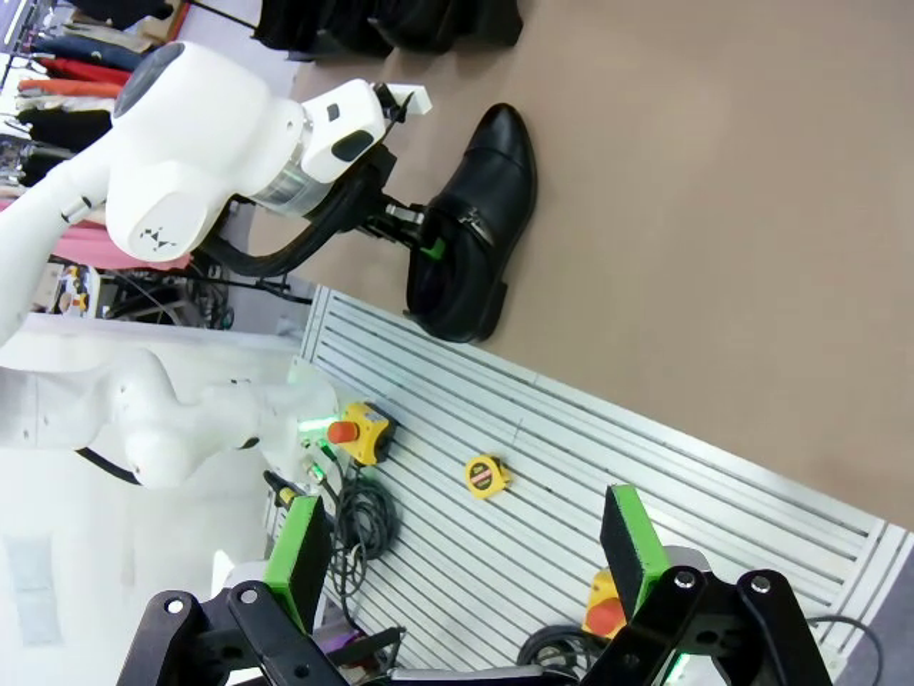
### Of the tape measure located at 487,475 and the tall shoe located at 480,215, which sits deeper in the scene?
Probably the tape measure.

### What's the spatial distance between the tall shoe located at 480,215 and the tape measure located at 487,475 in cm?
It comes to 37.2 cm.

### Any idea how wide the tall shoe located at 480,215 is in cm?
Around 10.3 cm across.

